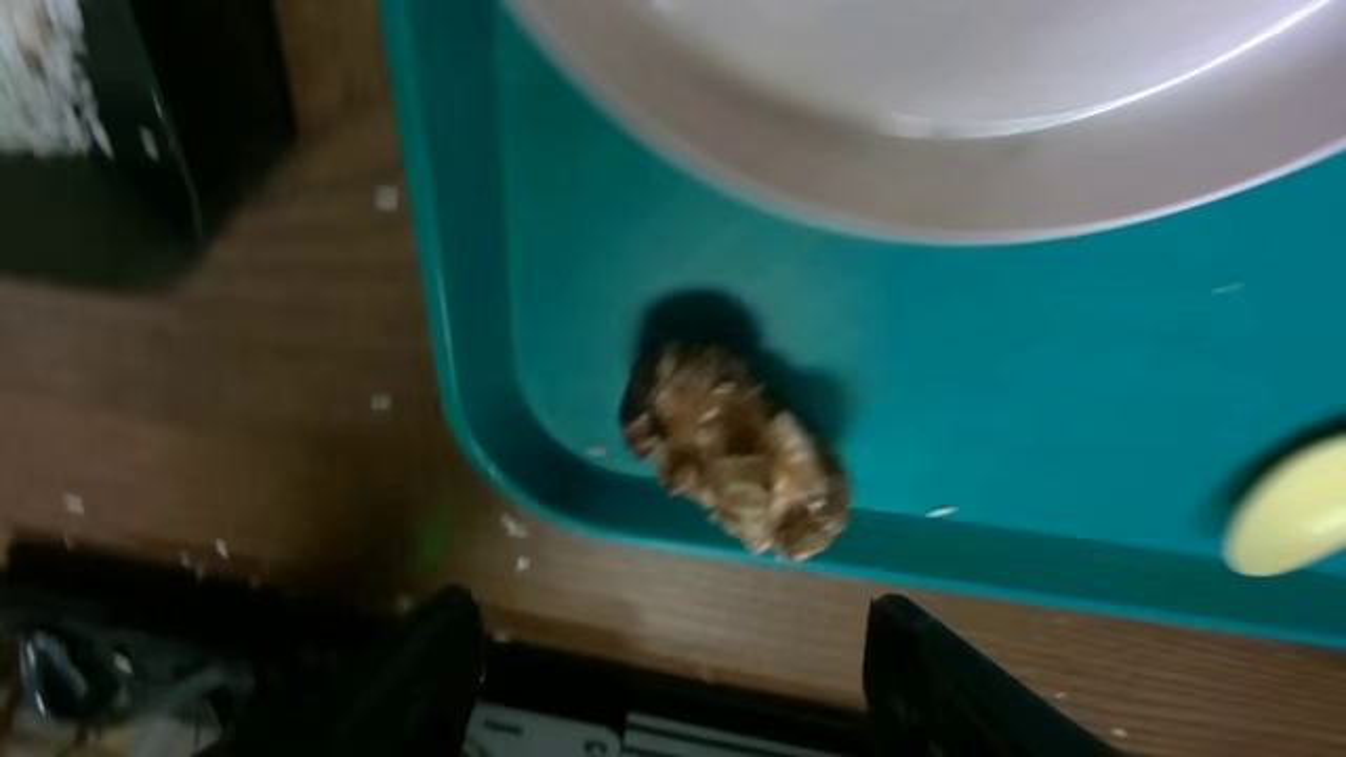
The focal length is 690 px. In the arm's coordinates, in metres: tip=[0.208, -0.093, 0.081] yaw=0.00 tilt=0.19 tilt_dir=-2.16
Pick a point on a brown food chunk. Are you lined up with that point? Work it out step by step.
Brown food chunk: at (737, 455)
Spot straight below the gripper: (712, 314)
Gap right in the image ≈ 0.008 m
Gap up in the image ≈ -0.028 m
Image right, in the arm's axes = (cos(yaw), sin(yaw)) = (cos(0.00), sin(0.00)) = (1.000, 0.000)
Image up, in the arm's axes = (-sin(yaw), cos(yaw)) = (0.000, 1.000)
Move = gap right × image right + gap up × image up = 0.008 × (1.000, 0.000) + (-0.028) × (0.000, 1.000) = (0.008, -0.028) m
Goal = tip + move = (0.208, -0.093) + (0.008, -0.028) = (0.216, -0.121) m
Distance to move = √(0.008² + (-0.028)²) = 0.029 m
Lined up (within 0.02 m)? 0.029 ≥ 0.02, so no
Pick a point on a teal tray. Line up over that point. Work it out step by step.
Teal tray: at (1058, 385)
Spot straight below the gripper: (712, 314)
Gap right in the image ≈ 0.085 m
Gap up in the image ≈ -0.014 m
Image right, in the arm's axes = (cos(yaw), sin(yaw)) = (cos(0.00), sin(0.00)) = (1.000, 0.000)
Image up, in the arm's axes = (-sin(yaw), cos(yaw)) = (0.000, 1.000)
Move = gap right × image right + gap up × image up = 0.085 × (1.000, 0.000) + (-0.014) × (0.000, 1.000) = (0.085, -0.014) m
Goal = tip + move = (0.208, -0.093) + (0.085, -0.014) = (0.293, -0.107) m
Distance to move = √(0.085² + (-0.014)²) = 0.086 m
Already lined up (within 0.02 m)? 0.086 ≥ 0.02, so no
